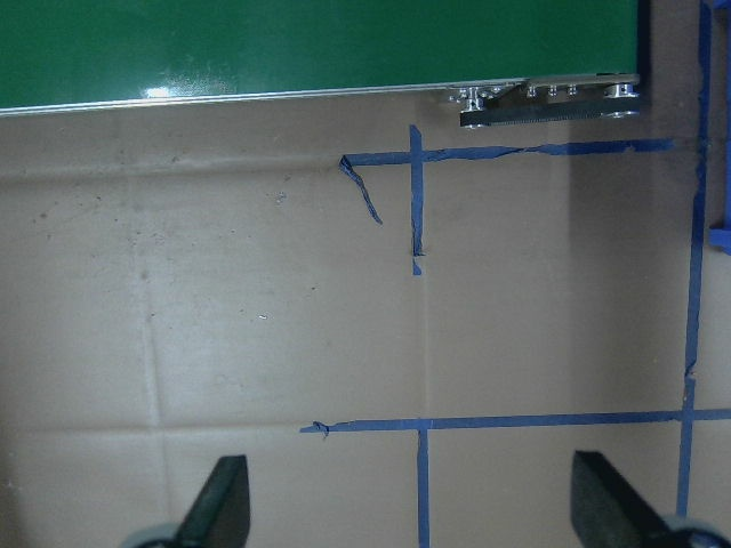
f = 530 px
<question>Looking at this photo, what's the depth of the surface at (166, 139)?</question>
<answer>The surface at (166, 139) sits about 45.6 cm away.</answer>
<question>Depth of the surface at (40, 280) from the viewer?</question>
<answer>Around 47.8 cm.</answer>
<question>what depth is the surface at (568, 51) at</question>
<answer>That's 36.8 cm.</answer>
<question>camera-to-surface at (211, 283) minus camera-to-surface at (190, 64)?</question>
<answer>That's about 9.6 cm.</answer>
